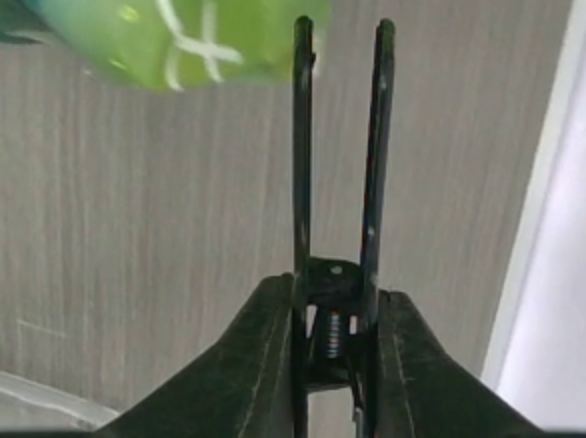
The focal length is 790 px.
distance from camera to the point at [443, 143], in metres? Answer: Around 0.477 metres.
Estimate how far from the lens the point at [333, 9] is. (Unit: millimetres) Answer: The point at [333, 9] sits about 407 millimetres away.
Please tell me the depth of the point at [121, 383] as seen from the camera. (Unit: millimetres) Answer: I'd estimate 440 millimetres.
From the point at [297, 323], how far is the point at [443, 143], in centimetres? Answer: About 36.6 centimetres, straight-line.
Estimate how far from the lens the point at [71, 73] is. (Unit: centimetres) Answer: It's roughly 36.2 centimetres from the lens.
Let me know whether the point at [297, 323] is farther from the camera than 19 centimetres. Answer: no
